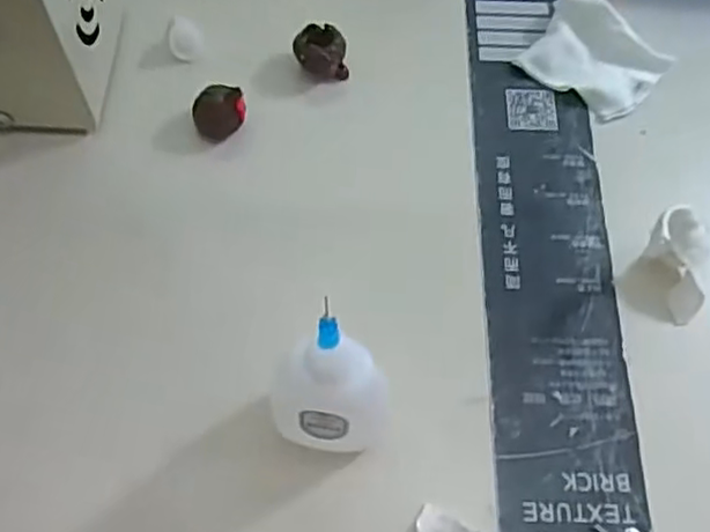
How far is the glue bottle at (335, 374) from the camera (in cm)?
26.7
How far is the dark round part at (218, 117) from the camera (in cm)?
36.4
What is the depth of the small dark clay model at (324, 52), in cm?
38.3
